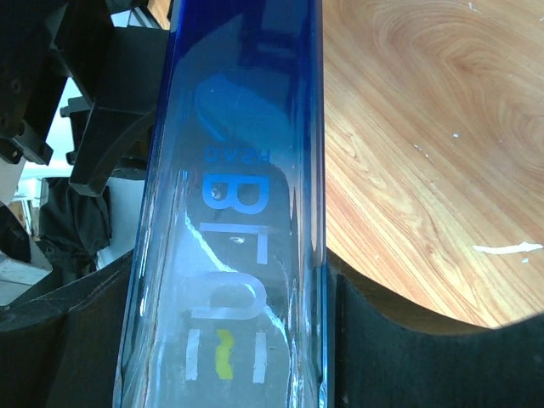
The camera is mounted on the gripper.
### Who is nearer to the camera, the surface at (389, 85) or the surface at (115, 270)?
The surface at (115, 270)

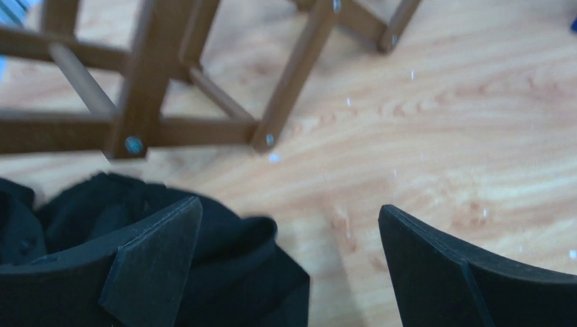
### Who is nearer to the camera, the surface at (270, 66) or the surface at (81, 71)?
The surface at (81, 71)

